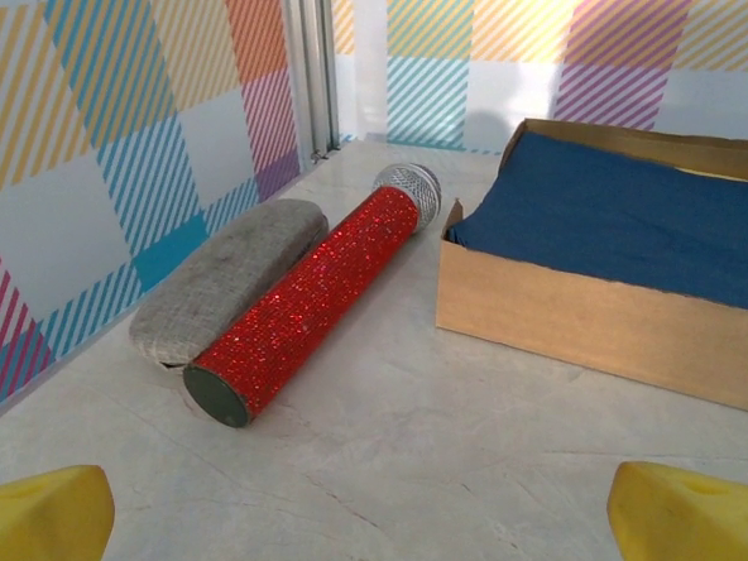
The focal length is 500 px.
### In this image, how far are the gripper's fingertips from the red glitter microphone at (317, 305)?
I'd put it at 16.8 cm.

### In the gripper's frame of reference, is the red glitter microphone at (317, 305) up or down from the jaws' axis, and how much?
Move the gripper 4.0 cm down.

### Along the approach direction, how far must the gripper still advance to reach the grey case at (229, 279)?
Roughly 18.0 cm.

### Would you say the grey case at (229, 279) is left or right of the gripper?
For the grey case at (229, 279), it's left.

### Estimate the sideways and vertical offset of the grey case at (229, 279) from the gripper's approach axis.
Go 6.8 cm left and 3.4 cm down.

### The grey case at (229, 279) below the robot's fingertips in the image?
No.

